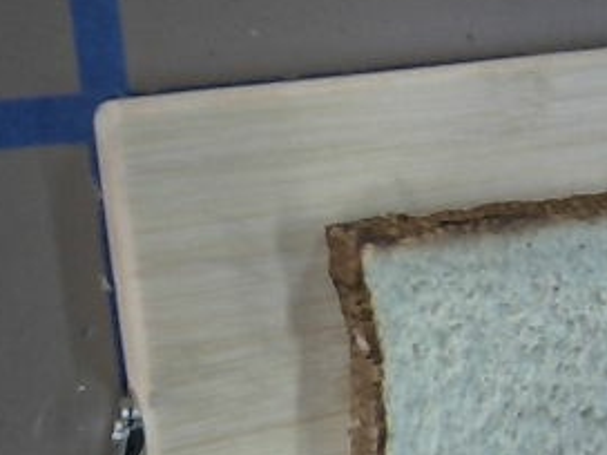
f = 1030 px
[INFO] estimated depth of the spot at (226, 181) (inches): 9
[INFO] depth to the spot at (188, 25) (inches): 9
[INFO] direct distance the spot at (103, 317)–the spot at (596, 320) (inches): 5
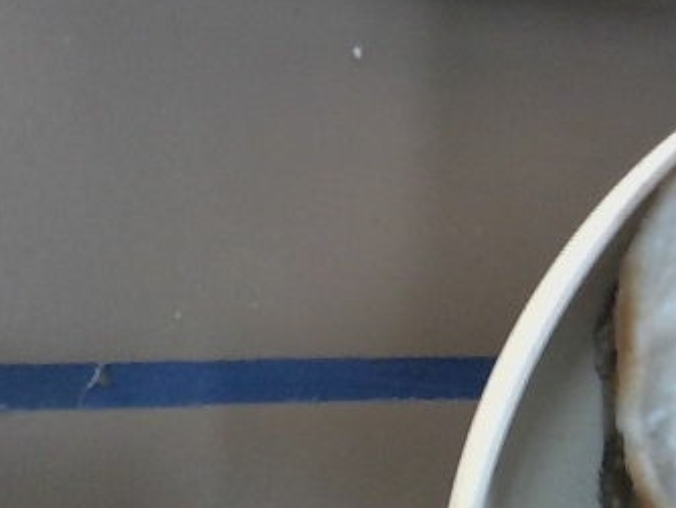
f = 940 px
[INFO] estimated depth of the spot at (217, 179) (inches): 8
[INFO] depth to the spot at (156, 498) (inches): 8
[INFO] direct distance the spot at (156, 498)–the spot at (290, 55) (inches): 4
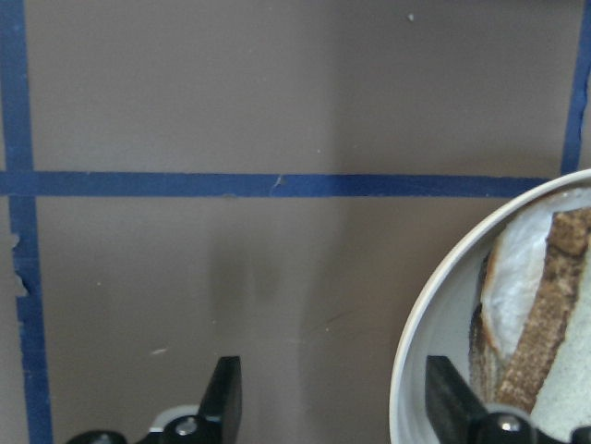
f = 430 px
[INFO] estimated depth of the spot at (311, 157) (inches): 7
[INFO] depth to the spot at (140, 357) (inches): 7
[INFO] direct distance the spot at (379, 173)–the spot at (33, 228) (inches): 6
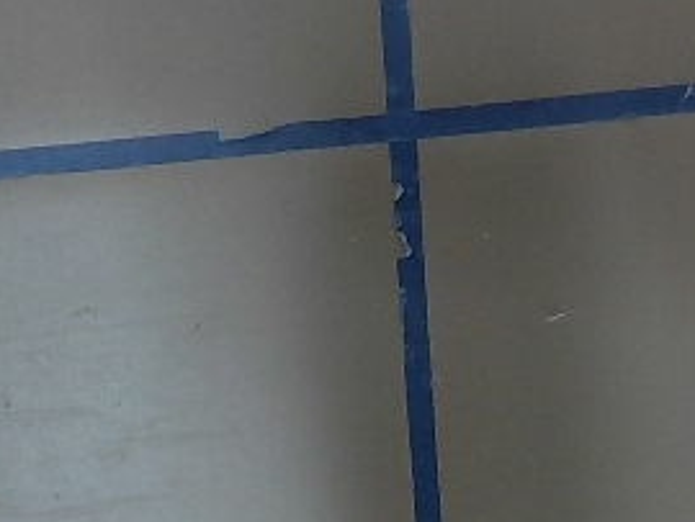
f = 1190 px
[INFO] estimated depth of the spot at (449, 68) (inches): 17
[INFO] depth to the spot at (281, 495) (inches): 17
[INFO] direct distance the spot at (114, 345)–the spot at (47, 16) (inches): 5
